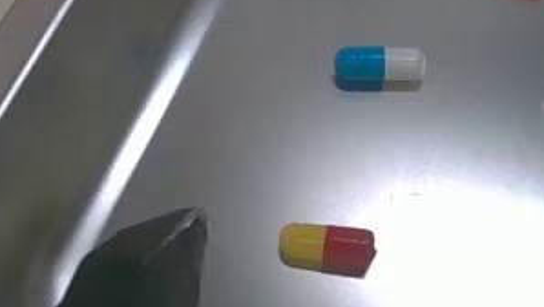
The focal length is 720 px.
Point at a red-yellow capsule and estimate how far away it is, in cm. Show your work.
Location: (309, 245)
Endpoints: (281, 243), (373, 254)
Size in the image = sqrt((373 - 281)^2 + (254 - 243)^2) = 93 px
Actual size: about 1.8 cm
Depth = focal length * actual size / size in the image = 720 * 1.8 / 93 = 13.9 cm
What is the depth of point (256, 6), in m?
0.171
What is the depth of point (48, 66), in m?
0.139
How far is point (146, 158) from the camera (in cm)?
15.5
